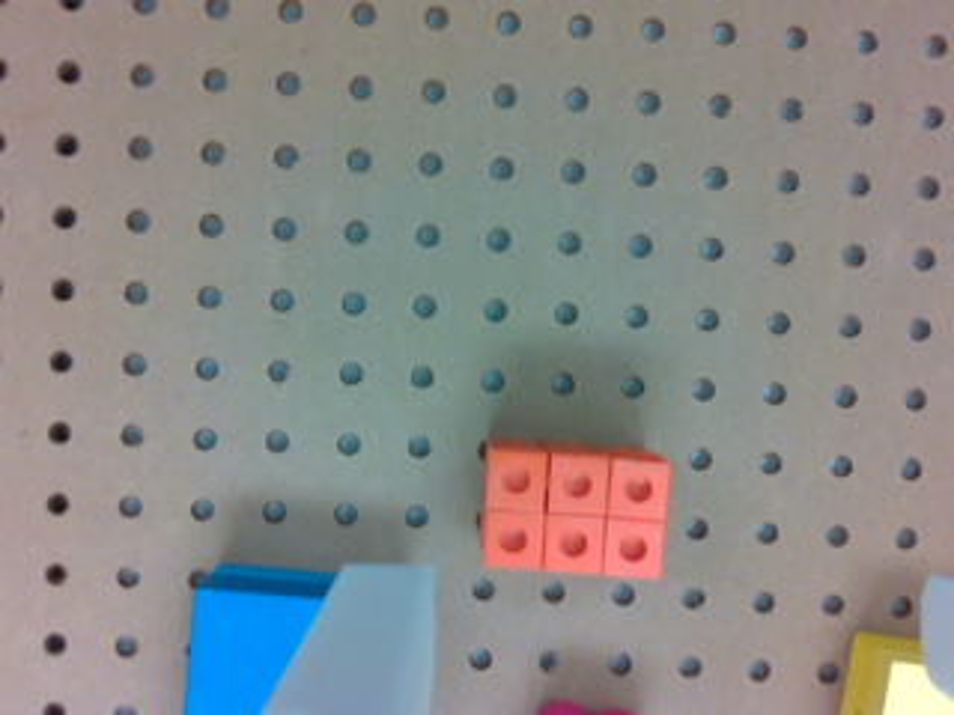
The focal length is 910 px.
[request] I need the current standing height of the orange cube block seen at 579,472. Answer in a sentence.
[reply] I'd say 38 mm.
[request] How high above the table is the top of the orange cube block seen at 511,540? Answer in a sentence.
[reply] It reaches 38 mm.
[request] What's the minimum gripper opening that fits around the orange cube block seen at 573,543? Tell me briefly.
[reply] About 19 mm across.
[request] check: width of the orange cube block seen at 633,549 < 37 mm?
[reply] yes
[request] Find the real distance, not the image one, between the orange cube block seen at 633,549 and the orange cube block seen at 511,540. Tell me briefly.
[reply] Straight line: 39 mm.
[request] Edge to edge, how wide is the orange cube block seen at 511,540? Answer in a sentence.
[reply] It measures about 19 mm.
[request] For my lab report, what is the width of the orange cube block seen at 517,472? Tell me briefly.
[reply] roughly 19 mm
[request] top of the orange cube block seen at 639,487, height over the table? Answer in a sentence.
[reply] Its top is 39 mm up.
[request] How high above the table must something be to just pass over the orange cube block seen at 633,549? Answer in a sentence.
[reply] It reaches 39 mm.
